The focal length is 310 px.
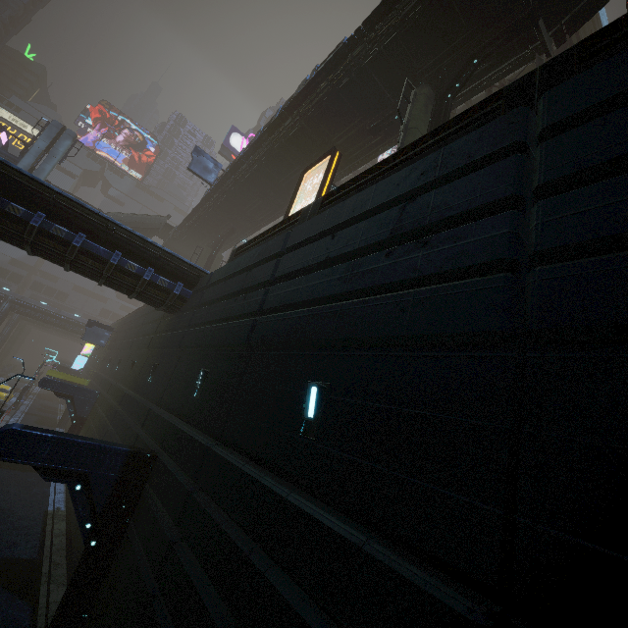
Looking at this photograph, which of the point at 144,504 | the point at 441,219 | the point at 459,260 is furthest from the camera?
the point at 144,504

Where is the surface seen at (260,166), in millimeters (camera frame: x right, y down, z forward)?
(-3930, -10854, 23078)

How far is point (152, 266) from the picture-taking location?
45.4ft

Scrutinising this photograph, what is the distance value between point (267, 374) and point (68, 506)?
16.3 m

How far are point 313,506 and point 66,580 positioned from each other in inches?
478

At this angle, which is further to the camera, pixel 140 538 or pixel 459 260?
pixel 140 538

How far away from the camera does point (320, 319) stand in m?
5.91

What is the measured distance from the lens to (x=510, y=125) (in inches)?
176

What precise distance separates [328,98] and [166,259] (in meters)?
12.2

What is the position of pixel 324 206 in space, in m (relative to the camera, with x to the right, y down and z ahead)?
(0.31, -3.19, 9.31)

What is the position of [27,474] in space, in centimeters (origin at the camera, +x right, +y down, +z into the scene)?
(-1624, 911, 1783)

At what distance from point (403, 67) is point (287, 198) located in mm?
12789

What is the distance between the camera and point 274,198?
26.0 m

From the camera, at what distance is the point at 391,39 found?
13750 millimetres

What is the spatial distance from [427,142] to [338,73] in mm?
12647

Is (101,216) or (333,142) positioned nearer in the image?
(101,216)

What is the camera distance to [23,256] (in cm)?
7875

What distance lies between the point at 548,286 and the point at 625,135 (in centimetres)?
177

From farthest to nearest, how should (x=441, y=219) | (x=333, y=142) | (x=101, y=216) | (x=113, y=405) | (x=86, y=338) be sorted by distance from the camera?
(x=86, y=338) → (x=333, y=142) → (x=113, y=405) → (x=101, y=216) → (x=441, y=219)

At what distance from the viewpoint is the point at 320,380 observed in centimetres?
548

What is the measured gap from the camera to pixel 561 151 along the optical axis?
12.1 feet

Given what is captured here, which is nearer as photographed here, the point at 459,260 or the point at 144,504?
the point at 459,260

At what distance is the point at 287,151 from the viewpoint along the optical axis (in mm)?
21109
